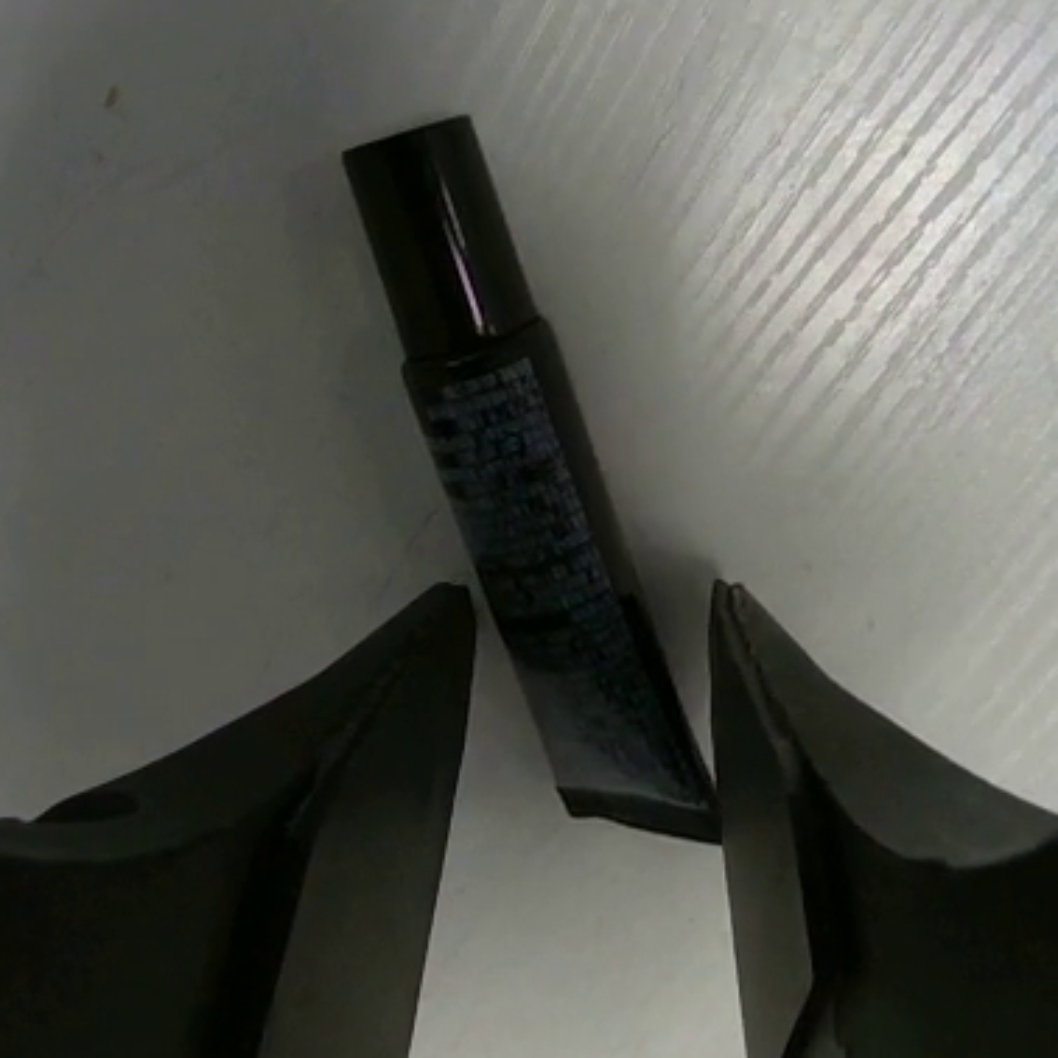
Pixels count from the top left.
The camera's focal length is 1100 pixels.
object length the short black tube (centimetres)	9
